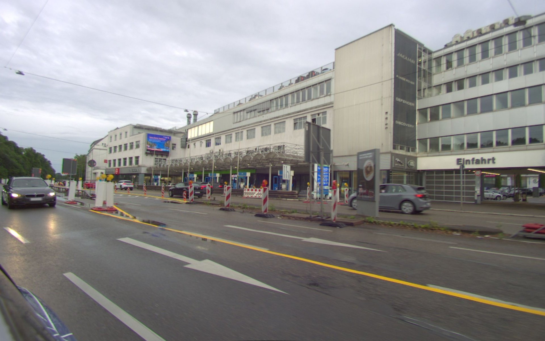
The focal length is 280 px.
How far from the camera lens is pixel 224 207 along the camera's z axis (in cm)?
1504

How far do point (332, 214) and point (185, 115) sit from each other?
72225mm

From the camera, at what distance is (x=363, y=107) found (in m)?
33.4

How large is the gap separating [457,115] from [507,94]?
4.49m

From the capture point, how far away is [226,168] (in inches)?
2113

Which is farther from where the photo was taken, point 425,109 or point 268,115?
point 268,115

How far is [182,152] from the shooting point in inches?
3001

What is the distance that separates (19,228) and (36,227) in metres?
0.42

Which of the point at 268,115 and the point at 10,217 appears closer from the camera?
the point at 10,217

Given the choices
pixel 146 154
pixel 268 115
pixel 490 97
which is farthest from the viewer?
pixel 146 154

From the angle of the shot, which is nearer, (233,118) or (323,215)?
(323,215)

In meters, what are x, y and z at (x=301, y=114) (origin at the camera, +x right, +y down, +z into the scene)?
(4.95, -7.85, 41.89)

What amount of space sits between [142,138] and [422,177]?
62148 millimetres

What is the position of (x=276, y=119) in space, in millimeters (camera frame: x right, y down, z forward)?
(1414, -7920, 46440)

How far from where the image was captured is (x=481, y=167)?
2879 centimetres

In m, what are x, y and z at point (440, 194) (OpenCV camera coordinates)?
(8.25, 1.17, 13.55)

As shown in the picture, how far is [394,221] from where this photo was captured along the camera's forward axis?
942 centimetres

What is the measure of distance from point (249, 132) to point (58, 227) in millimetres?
45926

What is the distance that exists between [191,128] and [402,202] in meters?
67.0

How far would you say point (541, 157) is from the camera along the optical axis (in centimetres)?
2456

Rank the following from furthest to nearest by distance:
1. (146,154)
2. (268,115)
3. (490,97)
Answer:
(146,154) → (268,115) → (490,97)

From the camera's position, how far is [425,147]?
3527 cm

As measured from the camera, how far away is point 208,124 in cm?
6651
